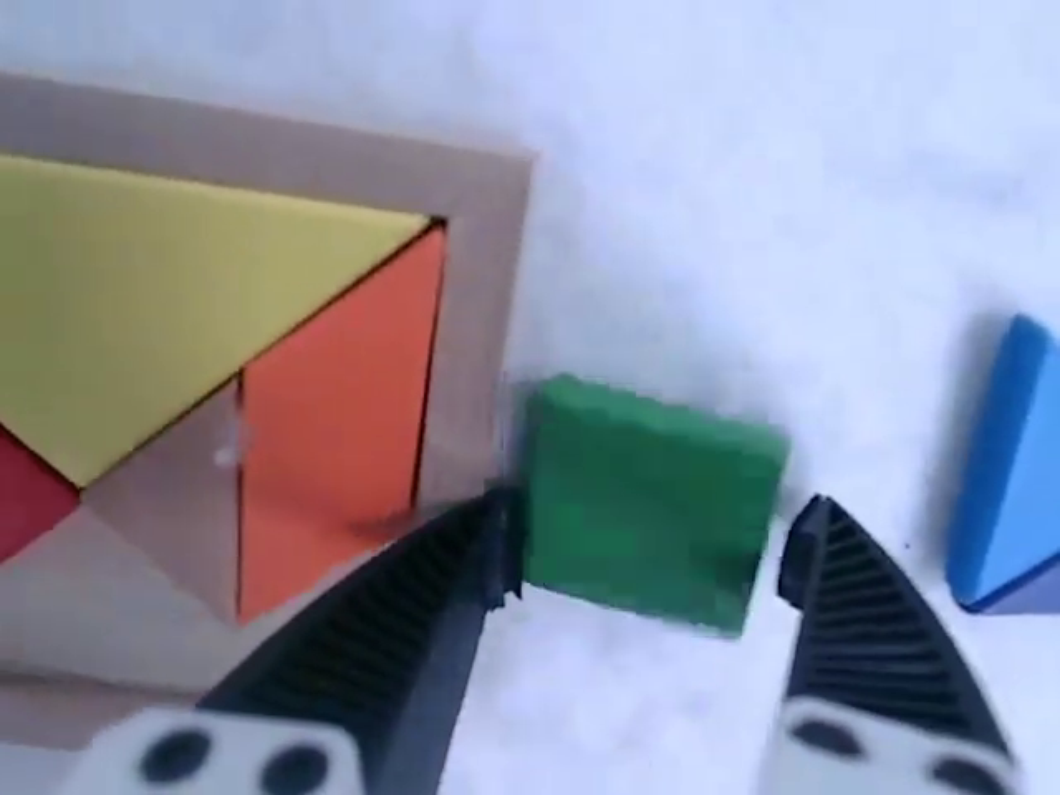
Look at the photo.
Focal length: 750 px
**how wide would u say the green square block at x=650, y=499 is
Measure in centimeters. No need to be exact.**
about 4 cm

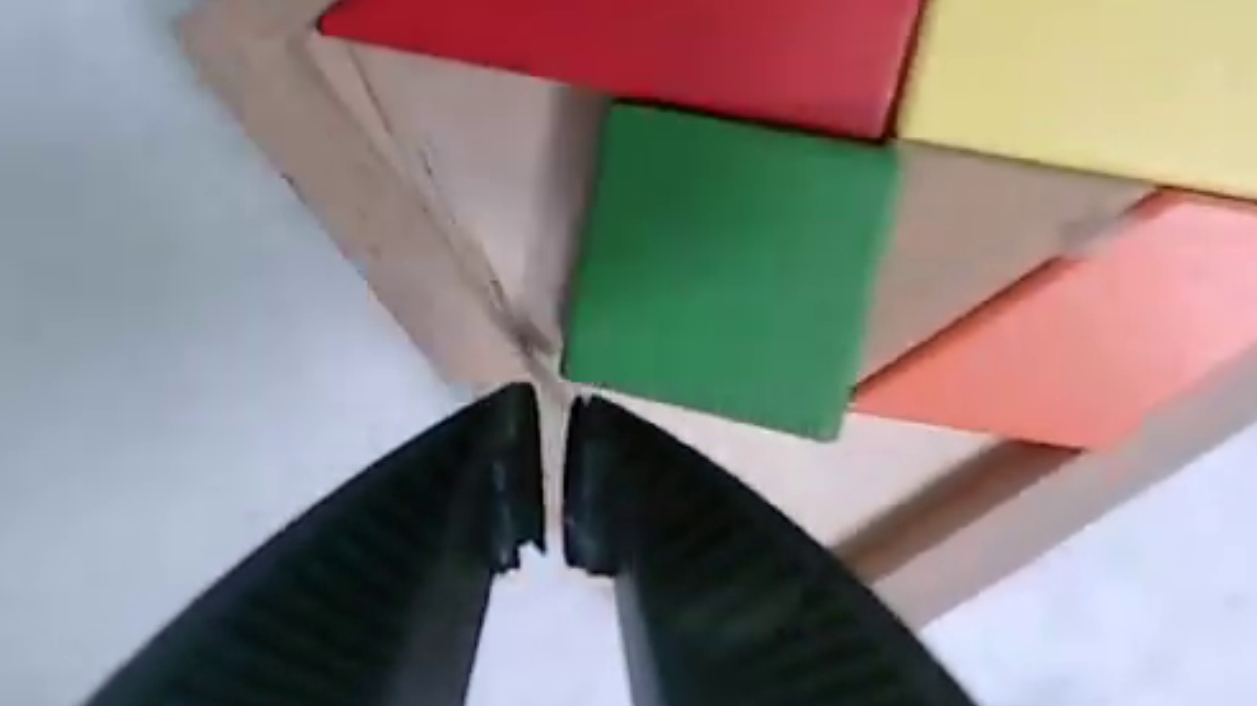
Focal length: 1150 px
**how wide would u say the green square at x=730, y=258 is
Measure in centimeters. No need to be exact.**
about 4 cm

